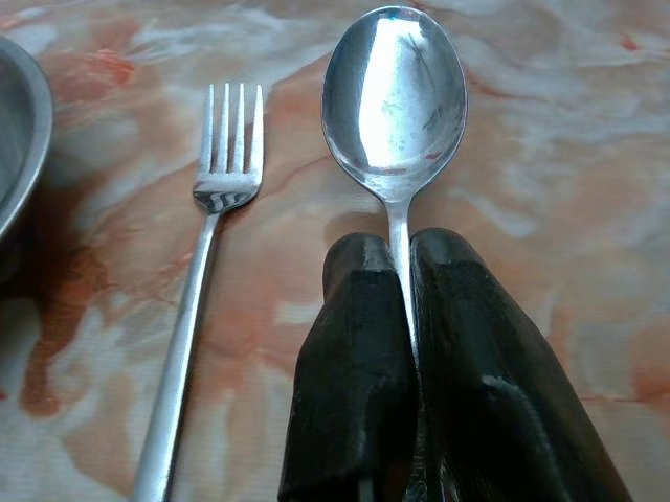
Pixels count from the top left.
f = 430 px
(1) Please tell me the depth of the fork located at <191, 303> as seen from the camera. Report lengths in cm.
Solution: The camera is 11.8 cm from the fork located at <191, 303>.
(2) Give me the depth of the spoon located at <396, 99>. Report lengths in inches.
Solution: The depth is 5.1 in.
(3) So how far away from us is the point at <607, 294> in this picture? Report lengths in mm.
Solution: Approximately 123 mm.
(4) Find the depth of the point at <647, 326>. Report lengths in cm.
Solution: The camera is 11.7 cm from the point at <647, 326>.
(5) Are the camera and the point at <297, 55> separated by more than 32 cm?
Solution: no
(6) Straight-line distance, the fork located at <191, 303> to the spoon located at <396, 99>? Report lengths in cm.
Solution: Close to 8.6 cm.
